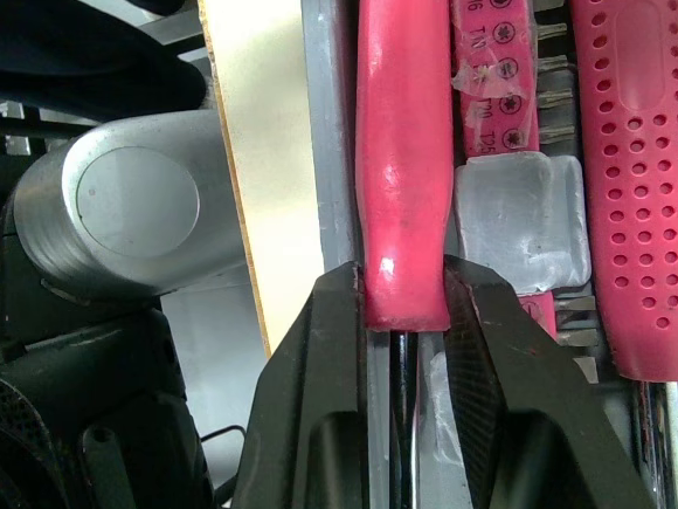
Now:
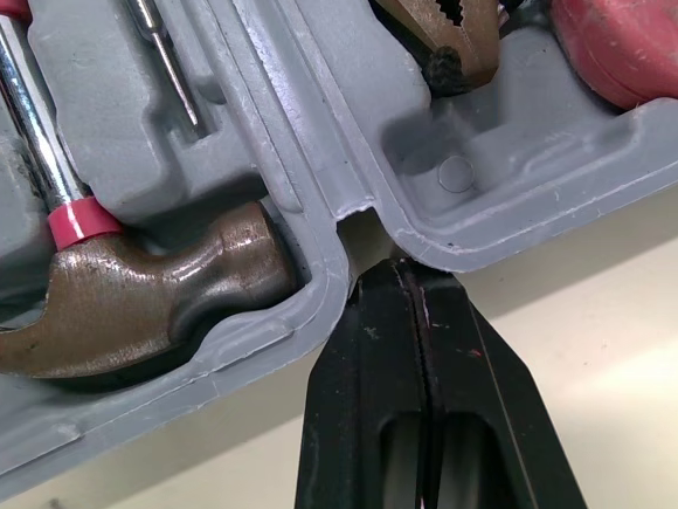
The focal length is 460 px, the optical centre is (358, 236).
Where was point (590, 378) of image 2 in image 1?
out of view
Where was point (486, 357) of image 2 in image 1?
on the gripper
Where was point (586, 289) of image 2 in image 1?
out of view
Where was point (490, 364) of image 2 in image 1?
on the gripper
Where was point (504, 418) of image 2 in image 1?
on the gripper
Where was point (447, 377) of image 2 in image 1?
on the gripper
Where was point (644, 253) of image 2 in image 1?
out of view
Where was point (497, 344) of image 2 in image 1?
on the gripper
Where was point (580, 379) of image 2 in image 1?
out of view
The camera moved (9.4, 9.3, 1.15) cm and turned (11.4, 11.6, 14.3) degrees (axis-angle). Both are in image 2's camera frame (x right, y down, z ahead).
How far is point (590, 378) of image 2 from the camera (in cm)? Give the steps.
Match in image 1: out of view, so can't triangulate
Estimated depth ≈ 9.6 cm
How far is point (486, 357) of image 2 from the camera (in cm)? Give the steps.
Match in image 1: it moves with the camera, so can't triangulate
Estimated depth ≈ 6.6 cm
